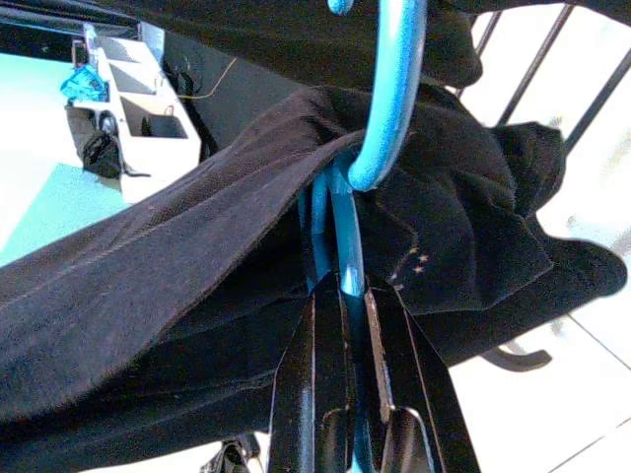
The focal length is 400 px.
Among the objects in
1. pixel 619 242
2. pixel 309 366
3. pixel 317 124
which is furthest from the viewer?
pixel 619 242

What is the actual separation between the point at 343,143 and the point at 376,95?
0.061 ft

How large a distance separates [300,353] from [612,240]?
800 mm

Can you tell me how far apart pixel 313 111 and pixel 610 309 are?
0.775 m

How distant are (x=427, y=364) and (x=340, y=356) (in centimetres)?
1.6

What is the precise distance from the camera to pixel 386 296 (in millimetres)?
89

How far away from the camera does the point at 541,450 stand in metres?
0.802

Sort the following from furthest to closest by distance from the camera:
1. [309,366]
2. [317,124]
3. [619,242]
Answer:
[619,242] > [317,124] > [309,366]

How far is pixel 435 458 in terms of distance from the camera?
0.061 meters

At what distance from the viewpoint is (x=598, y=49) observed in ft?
2.136

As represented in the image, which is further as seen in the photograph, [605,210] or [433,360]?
[605,210]

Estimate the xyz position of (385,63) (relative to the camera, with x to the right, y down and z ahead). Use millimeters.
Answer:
(12, -29, 68)

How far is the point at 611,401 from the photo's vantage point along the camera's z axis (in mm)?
701

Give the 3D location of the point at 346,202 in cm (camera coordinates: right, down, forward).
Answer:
(0.8, -0.7, 9.7)

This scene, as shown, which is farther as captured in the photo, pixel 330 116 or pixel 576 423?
pixel 576 423

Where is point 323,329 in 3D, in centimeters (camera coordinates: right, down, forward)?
(0.2, 2.0, 7.9)

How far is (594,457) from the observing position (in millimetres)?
728

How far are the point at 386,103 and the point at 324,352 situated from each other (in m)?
0.047

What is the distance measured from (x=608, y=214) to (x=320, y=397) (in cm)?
80.5

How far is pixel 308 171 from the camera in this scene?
0.298 ft

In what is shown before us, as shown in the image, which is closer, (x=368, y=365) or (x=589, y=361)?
(x=368, y=365)

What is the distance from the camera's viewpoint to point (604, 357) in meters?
0.701

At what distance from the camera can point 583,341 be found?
28.53 inches
